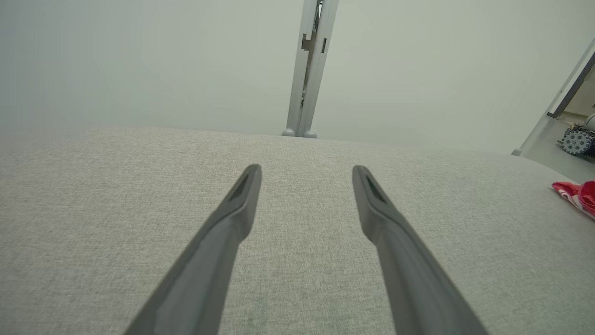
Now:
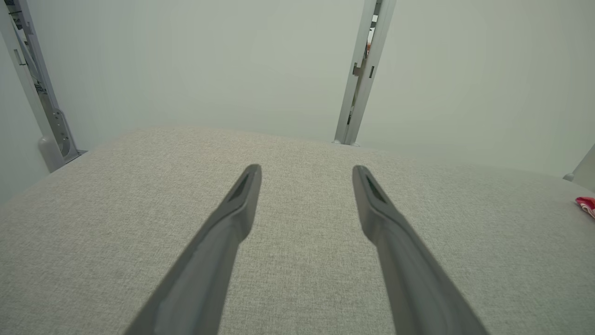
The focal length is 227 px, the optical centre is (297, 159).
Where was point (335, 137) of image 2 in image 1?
[288, 124]
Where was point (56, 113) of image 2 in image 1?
out of view
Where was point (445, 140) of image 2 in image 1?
[404, 122]
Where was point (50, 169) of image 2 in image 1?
out of view
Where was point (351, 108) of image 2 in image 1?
[303, 89]
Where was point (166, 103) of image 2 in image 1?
[60, 93]
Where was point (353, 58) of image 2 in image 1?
[301, 28]
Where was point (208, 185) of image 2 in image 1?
[54, 236]
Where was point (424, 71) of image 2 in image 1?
[382, 44]
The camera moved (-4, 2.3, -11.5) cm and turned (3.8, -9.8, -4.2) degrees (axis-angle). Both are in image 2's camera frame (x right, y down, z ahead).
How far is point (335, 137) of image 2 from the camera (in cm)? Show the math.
Same point in image 1: (288, 124)
Lens distortion: small
Corrected for the turn = (288, 124) rotated by (-3.8, 9.8, 4.2) degrees = (329, 140)
Shift in x = 329 − 335 = -6 px, too small to triangulate
Depth ≈ 81.4 cm
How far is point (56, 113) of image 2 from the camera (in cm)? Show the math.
Same point in image 1: out of view, so can't triangulate
Depth ≈ 77.0 cm
